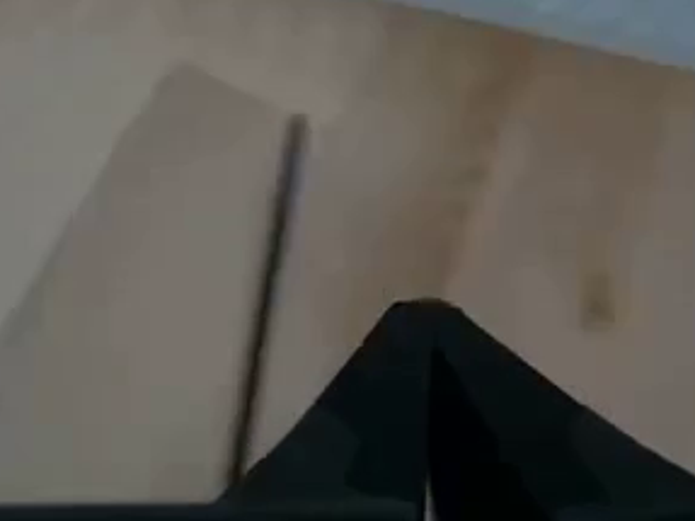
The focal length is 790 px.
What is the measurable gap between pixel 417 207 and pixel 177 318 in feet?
0.212

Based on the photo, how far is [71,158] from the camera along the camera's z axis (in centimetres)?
18.3

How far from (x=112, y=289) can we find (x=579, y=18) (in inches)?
5.66

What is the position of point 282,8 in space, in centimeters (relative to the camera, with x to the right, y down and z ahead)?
(-1.8, -6.8, 20.7)

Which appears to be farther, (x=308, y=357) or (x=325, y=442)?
(x=308, y=357)

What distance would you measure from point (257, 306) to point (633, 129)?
11.7 cm

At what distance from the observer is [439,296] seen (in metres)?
0.191

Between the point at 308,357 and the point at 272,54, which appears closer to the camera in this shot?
the point at 308,357

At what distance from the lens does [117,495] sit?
0.539ft

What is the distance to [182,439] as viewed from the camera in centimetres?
17.0

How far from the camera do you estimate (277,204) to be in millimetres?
190

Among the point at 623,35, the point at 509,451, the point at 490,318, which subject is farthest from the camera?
the point at 623,35

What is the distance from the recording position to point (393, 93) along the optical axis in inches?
8.12

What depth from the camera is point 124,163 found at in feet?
0.609

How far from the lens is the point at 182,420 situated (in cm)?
17.1

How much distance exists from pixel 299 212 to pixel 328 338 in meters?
0.031

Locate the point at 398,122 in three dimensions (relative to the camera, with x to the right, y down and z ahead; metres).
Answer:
(0.013, -0.036, 0.204)

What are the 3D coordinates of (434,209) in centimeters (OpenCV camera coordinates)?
(2.2, -1.3, 19.8)

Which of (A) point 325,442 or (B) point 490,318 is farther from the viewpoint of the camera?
(B) point 490,318

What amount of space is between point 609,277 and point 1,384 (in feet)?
0.478

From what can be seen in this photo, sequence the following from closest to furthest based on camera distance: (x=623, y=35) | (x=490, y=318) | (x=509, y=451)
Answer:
(x=509, y=451) → (x=490, y=318) → (x=623, y=35)

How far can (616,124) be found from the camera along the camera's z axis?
218 millimetres

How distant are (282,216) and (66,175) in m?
0.051
